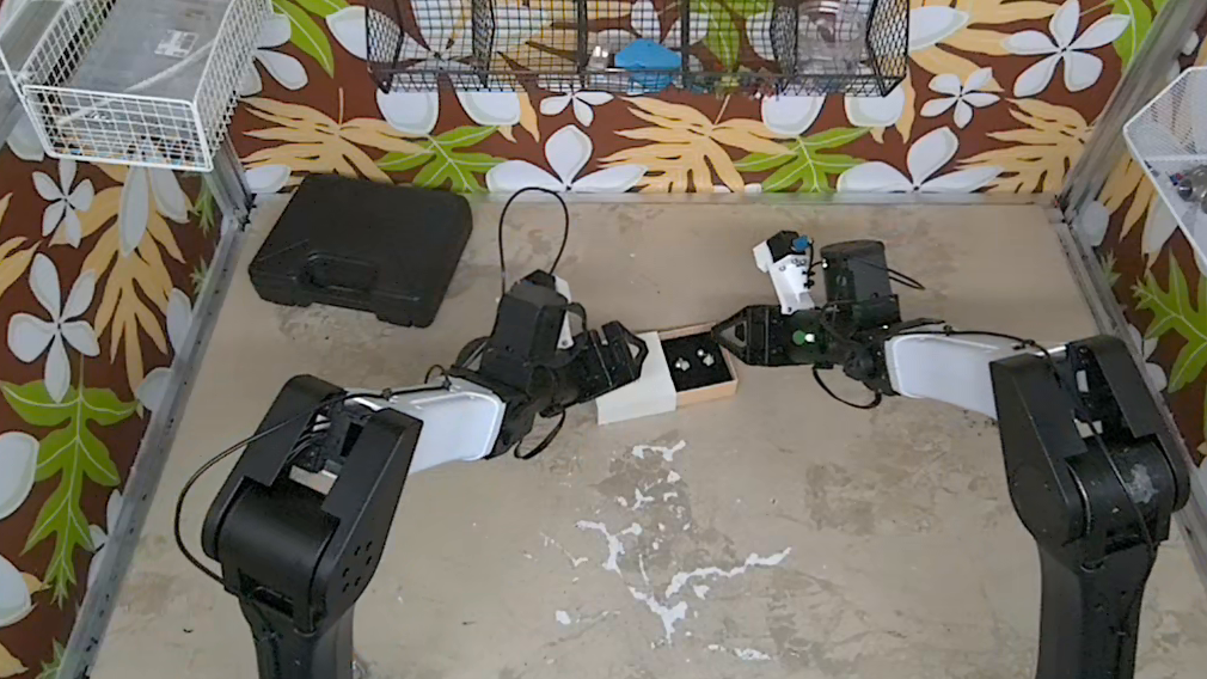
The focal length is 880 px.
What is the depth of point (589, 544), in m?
0.92
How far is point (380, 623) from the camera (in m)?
0.88
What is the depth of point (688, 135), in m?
1.19
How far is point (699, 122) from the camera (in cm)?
117.1
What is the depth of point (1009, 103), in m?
1.15
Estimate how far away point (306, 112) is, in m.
1.16
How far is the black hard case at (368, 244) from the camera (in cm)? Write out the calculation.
True span ≈ 24.9 cm
Edge pixels: (273, 227), (464, 262)
Span in pixels = sqrt((464 - 273)^2 + (262 - 227)^2) = 194 px
Distance = focal length * true span / span in pixels = 880 * 24.9 / 194 = 112.9 cm
